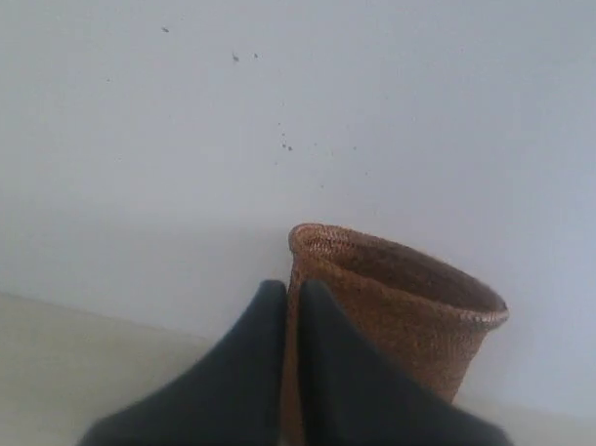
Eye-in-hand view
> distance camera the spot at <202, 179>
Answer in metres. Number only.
0.667
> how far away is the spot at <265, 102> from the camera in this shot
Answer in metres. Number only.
0.639
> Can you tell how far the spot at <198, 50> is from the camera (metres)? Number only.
0.617
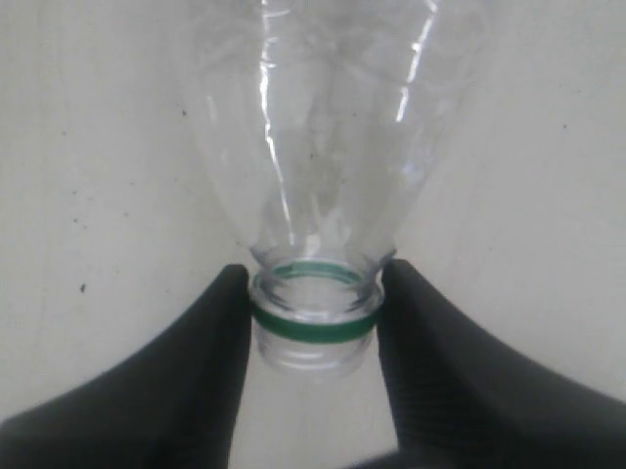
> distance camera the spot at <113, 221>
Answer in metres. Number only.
0.141
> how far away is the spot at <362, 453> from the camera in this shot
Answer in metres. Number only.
0.171
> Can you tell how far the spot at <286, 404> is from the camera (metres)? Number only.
0.166
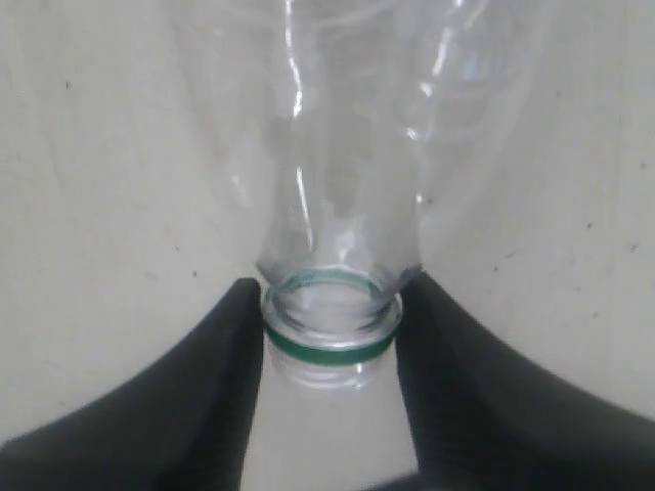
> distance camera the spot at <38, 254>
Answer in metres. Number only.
0.149
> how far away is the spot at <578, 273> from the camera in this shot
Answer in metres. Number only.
0.122
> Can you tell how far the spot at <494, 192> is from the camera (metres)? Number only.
0.122
